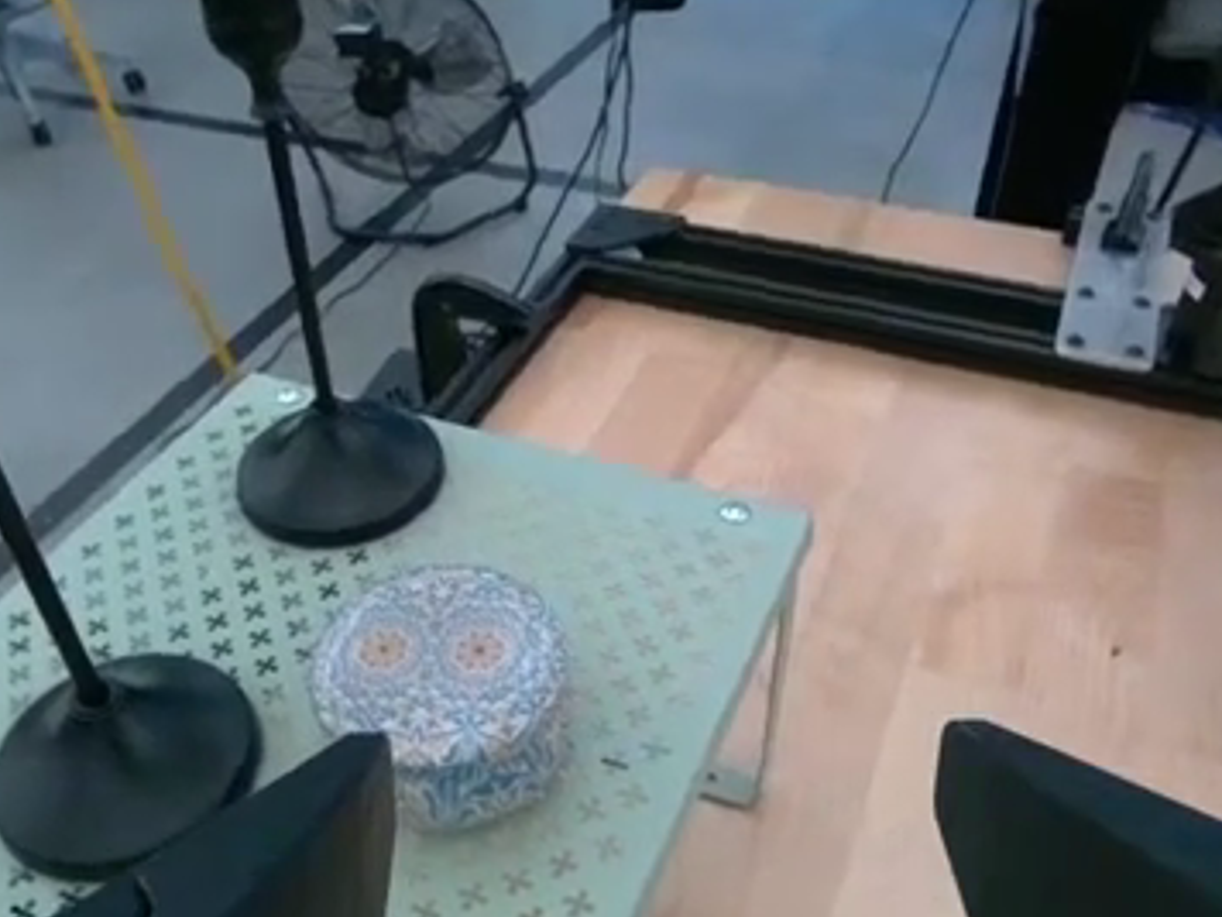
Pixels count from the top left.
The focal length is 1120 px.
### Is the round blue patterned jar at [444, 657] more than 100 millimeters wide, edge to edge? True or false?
false

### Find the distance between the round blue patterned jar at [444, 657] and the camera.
The round blue patterned jar at [444, 657] sits about 0.268 meters away.

